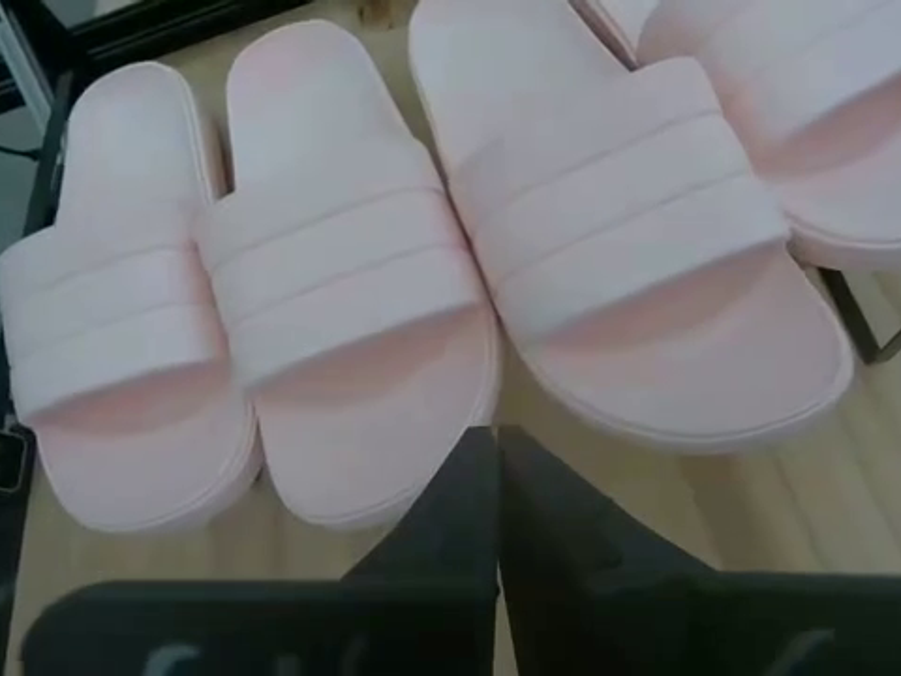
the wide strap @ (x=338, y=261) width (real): 9 cm
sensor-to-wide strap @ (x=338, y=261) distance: 21 cm
